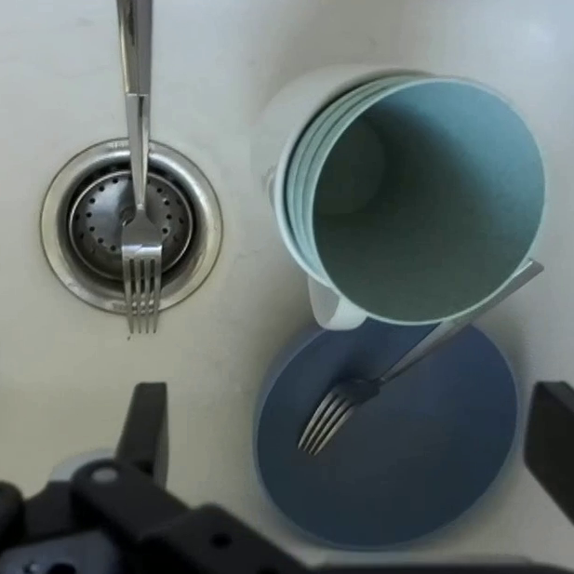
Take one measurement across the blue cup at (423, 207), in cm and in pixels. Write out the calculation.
Real span ≈ 9.9 cm
Endpoints: (332, 99), (499, 296)
Span in pixels = sqrt((499 - 332)^2 + (296 - 99)^2) = 258 px
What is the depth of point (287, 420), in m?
0.474
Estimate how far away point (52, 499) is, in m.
0.117
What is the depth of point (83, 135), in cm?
40.2
